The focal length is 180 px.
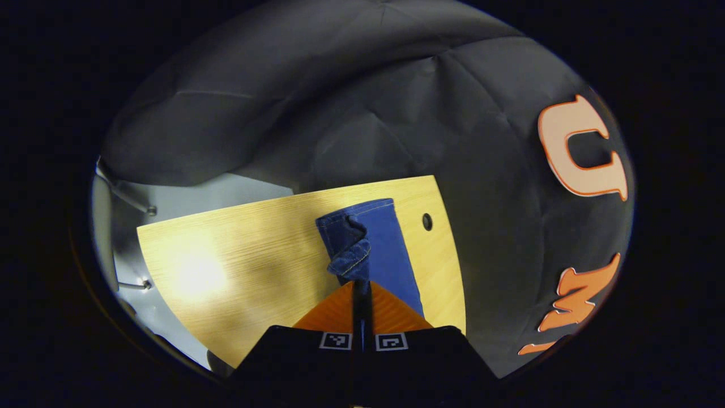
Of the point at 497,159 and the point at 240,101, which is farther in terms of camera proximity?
the point at 497,159

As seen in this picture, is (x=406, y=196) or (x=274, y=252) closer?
(x=274, y=252)

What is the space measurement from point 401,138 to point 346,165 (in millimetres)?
289

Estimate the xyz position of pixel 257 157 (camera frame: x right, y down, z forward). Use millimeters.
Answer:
(-541, -291, 791)

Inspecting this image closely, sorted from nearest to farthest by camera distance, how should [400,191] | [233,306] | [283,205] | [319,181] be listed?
[233,306] < [283,205] < [400,191] < [319,181]

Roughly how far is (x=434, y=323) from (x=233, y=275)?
59.0 centimetres

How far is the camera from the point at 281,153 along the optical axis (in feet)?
2.664

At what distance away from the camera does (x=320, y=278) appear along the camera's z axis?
0.945ft

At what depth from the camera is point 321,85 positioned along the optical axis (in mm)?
396

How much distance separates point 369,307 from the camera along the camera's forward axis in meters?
0.093

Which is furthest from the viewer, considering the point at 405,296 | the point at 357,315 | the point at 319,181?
the point at 319,181

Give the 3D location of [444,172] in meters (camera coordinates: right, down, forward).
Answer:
(0.301, -0.146, 0.604)

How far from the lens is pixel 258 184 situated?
3.268 ft

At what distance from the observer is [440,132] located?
53.8cm

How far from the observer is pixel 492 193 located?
18.14 inches

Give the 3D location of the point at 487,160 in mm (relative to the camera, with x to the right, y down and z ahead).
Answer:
(385, -166, 442)

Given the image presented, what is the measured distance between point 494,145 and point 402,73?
37.5 centimetres

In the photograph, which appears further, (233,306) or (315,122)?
(315,122)

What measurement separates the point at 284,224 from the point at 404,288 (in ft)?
1.065

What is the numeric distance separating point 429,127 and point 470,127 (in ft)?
0.518

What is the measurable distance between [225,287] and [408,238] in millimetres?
431

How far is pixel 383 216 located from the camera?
41.2cm

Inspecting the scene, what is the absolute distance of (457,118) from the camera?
0.455 m
